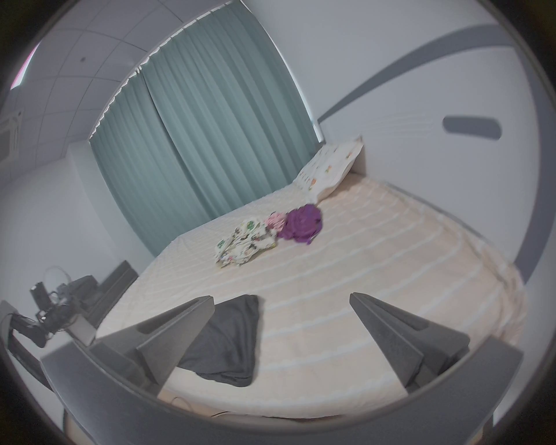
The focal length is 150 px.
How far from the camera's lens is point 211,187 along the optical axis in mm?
1776

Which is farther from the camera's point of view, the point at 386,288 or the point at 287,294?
the point at 287,294

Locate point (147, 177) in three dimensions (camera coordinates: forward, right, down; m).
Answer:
(1.671, -1.866, -0.650)

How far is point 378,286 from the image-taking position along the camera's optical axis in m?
0.279

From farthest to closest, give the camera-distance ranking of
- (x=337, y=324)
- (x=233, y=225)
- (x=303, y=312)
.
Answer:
(x=233, y=225)
(x=303, y=312)
(x=337, y=324)

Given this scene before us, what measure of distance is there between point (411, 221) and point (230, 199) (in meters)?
1.828

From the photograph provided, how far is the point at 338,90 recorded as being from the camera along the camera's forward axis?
594 millimetres

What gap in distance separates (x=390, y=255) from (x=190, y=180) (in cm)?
208.6

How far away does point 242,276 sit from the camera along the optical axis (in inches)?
20.88

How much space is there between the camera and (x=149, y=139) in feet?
4.723

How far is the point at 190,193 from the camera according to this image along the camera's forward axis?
1797 mm

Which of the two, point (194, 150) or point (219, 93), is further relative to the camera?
point (194, 150)

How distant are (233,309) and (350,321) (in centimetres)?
29.3

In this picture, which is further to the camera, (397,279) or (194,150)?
(194,150)

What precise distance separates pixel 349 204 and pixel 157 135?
2.271 m

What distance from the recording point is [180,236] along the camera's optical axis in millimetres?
1618

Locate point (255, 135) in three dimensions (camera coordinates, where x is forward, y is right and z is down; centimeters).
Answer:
(150.6, -24.2, -96.6)

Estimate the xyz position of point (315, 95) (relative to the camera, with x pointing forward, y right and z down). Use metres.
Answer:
(0.914, 0.296, -0.984)

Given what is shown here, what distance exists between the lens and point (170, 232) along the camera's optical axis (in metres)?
2.079

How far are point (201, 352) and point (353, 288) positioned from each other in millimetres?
412

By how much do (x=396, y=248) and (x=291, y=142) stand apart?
1.567 metres

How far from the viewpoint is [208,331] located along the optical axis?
33.4cm

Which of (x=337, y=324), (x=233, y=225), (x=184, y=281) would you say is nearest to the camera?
(x=337, y=324)
